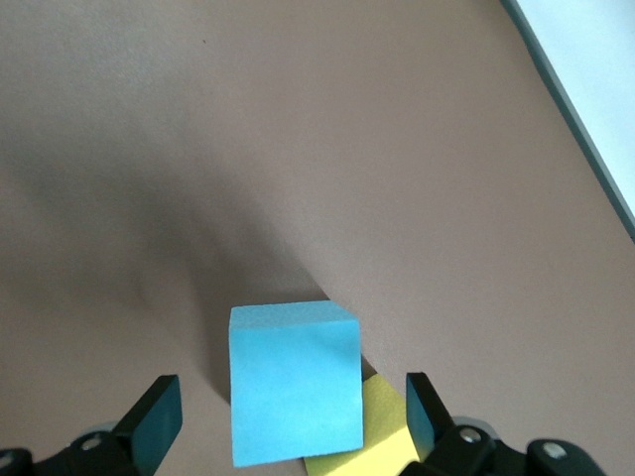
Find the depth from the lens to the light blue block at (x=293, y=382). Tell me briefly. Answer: 16.9 cm.
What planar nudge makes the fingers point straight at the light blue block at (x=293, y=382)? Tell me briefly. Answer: 0.1 cm left and 0.4 cm down, then it's aligned.
